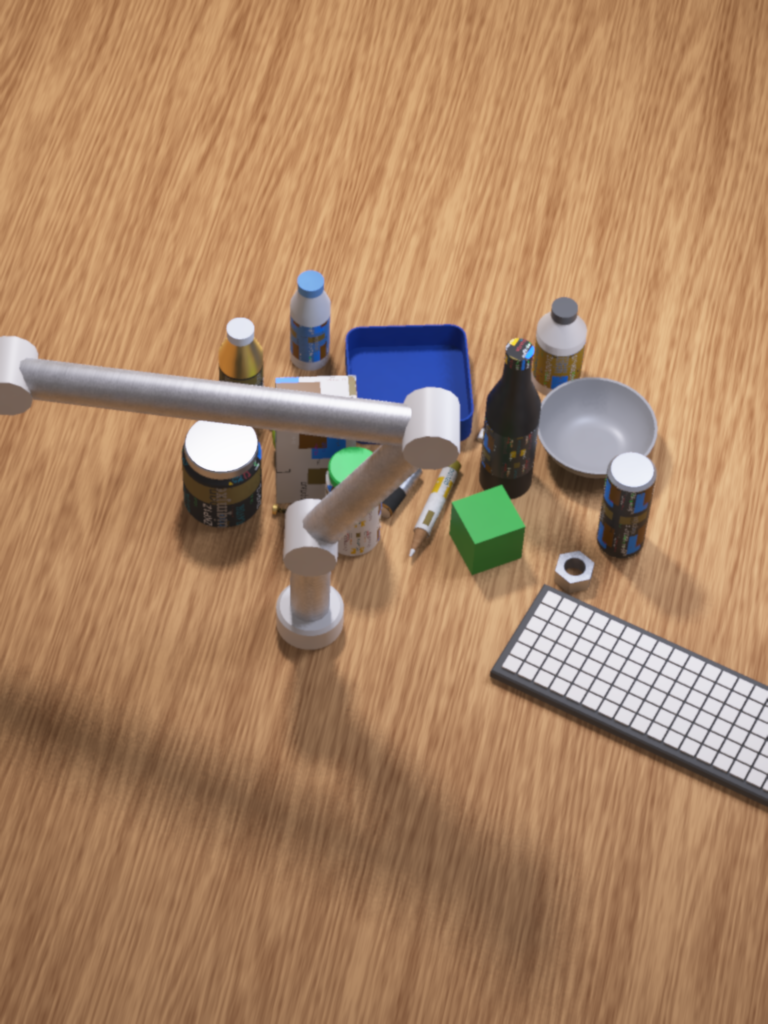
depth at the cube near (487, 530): 3.0 metres
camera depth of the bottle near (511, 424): 3.0 metres
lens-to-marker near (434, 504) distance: 3.1 metres
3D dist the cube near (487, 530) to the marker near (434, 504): 0.1 metres
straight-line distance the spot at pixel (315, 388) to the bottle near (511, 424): 0.2 metres
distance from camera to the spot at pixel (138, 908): 2.8 metres
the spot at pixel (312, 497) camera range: 3.1 metres
